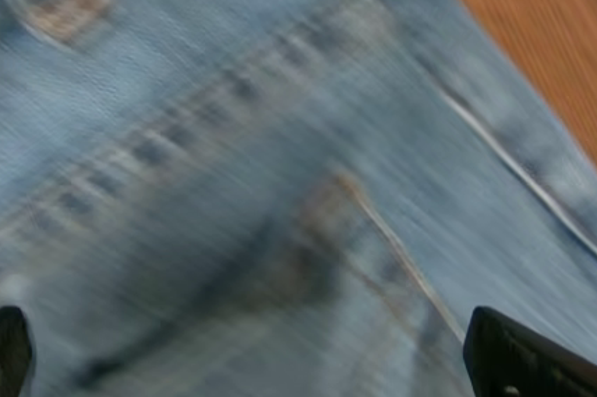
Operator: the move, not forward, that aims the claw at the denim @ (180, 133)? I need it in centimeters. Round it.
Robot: Left 2 cm, then up 3 cm.
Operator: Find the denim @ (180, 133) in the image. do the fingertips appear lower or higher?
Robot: Lower.
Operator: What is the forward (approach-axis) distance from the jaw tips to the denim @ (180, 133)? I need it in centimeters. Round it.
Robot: 4 cm.
